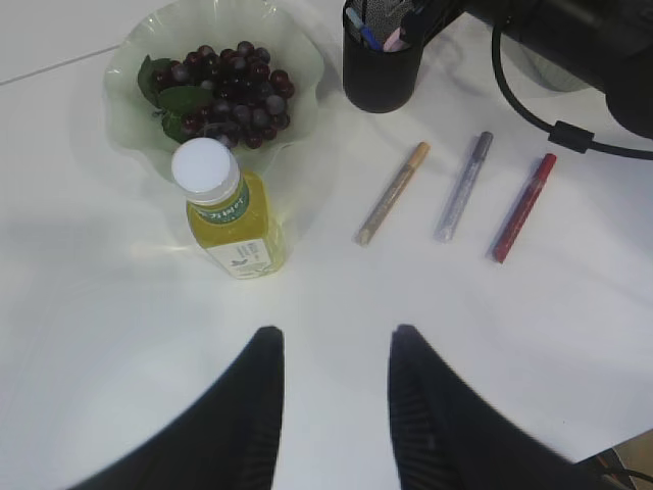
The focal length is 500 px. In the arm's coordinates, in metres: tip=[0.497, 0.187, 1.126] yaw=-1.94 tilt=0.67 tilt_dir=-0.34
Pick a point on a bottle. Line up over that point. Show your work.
Bottle: pixel (230, 214)
Spot straight below the gripper: (337, 379)
Gap right in the image ~ -0.075 m
Gap up in the image ~ 0.107 m
Image right, in the arm's axes = (cos(yaw), sin(yaw)) = (cos(-1.94), sin(-1.94)) = (-0.361, -0.933)
Image up, in the arm's axes = (-sin(yaw), cos(yaw)) = (0.933, -0.361)
Move = gap right * image right + gap up * image up = -0.075 * (-0.361, -0.933) + 0.107 * (0.933, -0.361) = (0.127, 0.031) m
Goal = tip + move = (0.497, 0.187) + (0.127, 0.031) = (0.624, 0.218) m
Length of the move = sqrt(0.127**2 + 0.031**2) = 0.131 m
Lined up before moving (within 0.02 m)? 0.131 >= 0.02, so no
